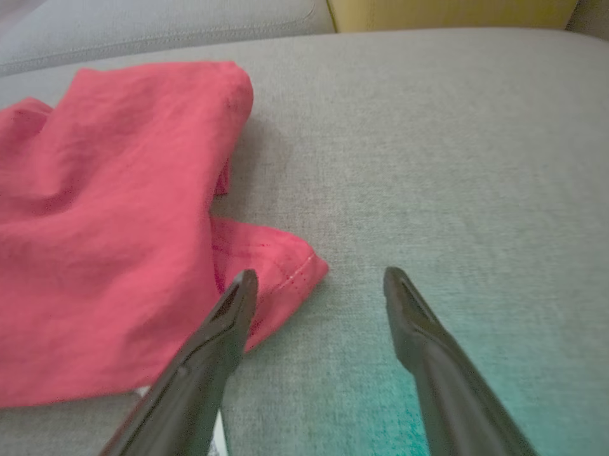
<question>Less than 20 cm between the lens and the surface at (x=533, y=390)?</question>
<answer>yes</answer>
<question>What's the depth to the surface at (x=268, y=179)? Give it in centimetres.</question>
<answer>Roughly 17.0 cm.</answer>
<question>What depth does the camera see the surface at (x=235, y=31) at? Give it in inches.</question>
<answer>It's roughly 18.2 in from the lens.</answer>
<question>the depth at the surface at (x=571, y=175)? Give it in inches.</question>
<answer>The depth is 6.4 in.</answer>
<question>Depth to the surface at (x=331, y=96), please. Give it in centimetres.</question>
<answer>The surface at (x=331, y=96) sits about 22.1 cm away.</answer>
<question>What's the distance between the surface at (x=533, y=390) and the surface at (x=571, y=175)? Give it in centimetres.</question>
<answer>It comes to 12.2 cm.</answer>
